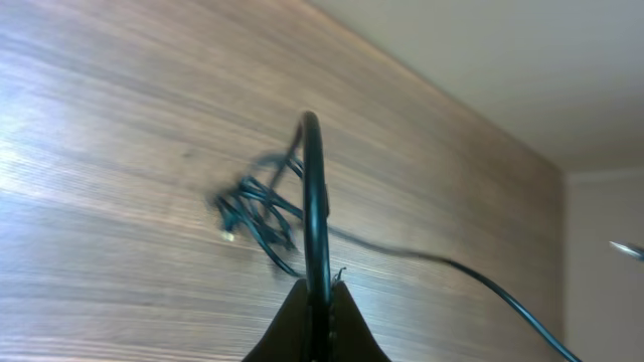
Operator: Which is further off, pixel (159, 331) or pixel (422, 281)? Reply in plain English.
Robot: Of pixel (159, 331) and pixel (422, 281), the more remote from the camera is pixel (422, 281).
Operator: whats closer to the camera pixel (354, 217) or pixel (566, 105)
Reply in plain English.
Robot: Of pixel (354, 217) and pixel (566, 105), the shallower in depth is pixel (354, 217).
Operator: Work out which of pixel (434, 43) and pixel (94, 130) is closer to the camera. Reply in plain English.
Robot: Between pixel (434, 43) and pixel (94, 130), the lens is nearest to pixel (94, 130).
